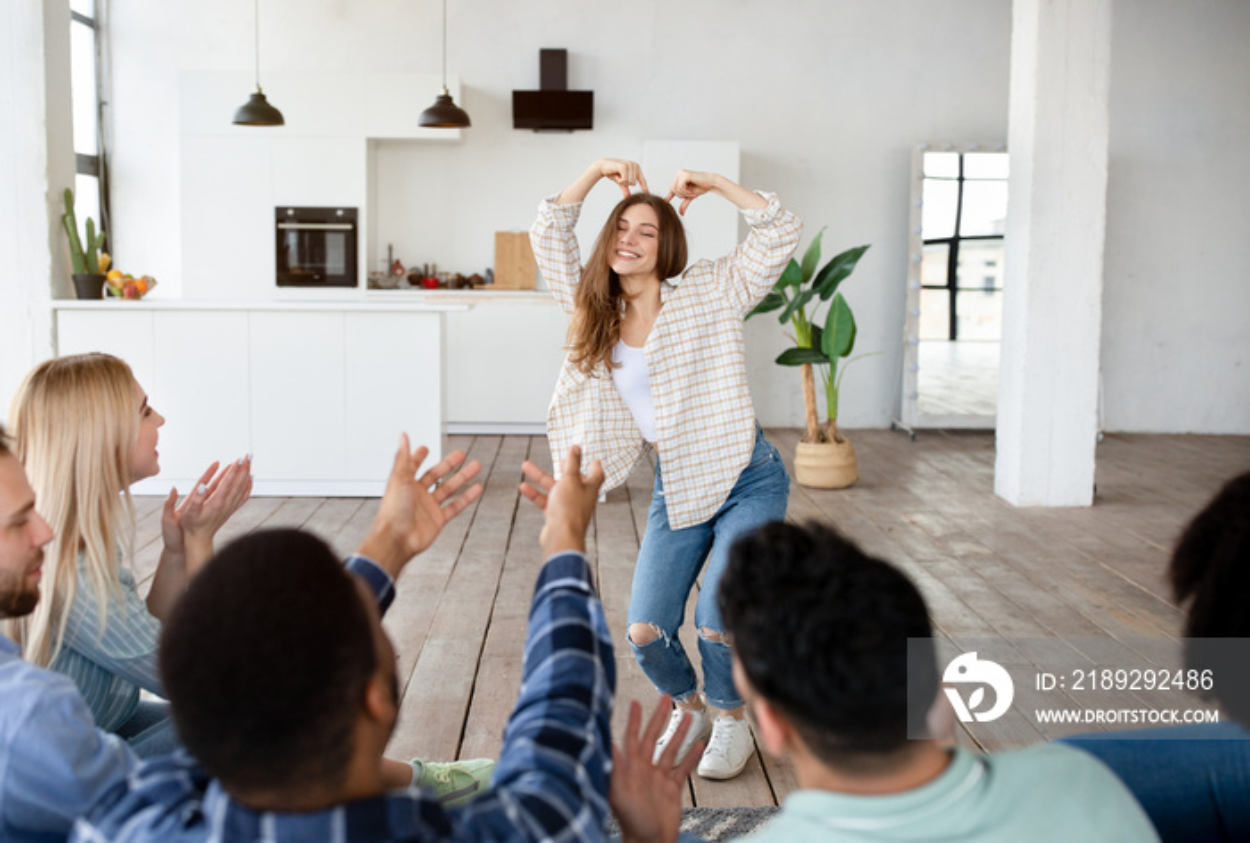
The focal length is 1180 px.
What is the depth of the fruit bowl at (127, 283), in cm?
584.4
